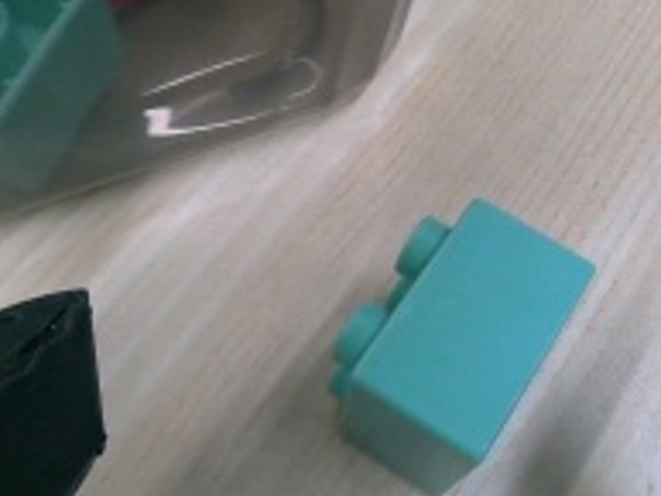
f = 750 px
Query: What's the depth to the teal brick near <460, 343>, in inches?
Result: 3.6 in
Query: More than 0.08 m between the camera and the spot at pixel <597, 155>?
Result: yes
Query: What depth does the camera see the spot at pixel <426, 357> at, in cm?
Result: 9.2 cm
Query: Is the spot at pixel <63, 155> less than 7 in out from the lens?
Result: yes
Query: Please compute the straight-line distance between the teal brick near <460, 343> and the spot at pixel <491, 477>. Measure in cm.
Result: 3.5 cm
